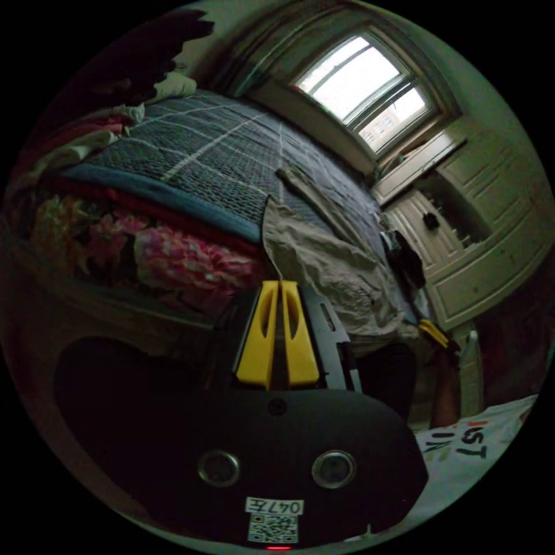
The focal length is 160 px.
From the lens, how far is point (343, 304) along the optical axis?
31.5 cm

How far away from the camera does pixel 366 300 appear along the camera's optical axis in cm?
37.3

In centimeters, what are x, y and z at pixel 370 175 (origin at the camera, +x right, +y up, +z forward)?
(143.9, 169.2, 202.4)

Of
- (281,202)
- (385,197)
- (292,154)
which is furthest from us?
(385,197)

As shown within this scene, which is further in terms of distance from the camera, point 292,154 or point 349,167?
point 349,167

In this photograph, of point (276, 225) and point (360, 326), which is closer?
point (276, 225)

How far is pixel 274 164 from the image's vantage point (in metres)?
0.441

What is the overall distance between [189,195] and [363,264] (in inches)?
17.46

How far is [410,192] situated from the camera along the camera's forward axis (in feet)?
4.931

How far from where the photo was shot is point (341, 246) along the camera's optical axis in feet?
1.248

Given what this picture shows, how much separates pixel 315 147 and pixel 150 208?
1953mm

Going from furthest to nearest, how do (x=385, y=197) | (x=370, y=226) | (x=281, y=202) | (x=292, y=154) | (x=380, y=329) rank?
(x=385, y=197) > (x=370, y=226) > (x=292, y=154) > (x=380, y=329) > (x=281, y=202)

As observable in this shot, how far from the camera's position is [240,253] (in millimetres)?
209

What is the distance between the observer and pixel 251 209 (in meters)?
0.251

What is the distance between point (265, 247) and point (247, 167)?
0.257 meters

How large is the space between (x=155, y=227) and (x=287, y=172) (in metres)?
0.412

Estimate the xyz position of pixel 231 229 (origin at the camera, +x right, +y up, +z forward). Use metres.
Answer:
(-0.065, 0.070, 0.206)

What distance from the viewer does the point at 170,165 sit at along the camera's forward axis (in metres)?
0.184

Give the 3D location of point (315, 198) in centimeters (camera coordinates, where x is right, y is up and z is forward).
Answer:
(11.0, 25.9, 45.7)

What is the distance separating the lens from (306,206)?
40.7 centimetres

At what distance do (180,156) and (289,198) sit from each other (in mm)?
261

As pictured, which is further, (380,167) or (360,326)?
(380,167)

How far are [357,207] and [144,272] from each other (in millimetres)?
1219
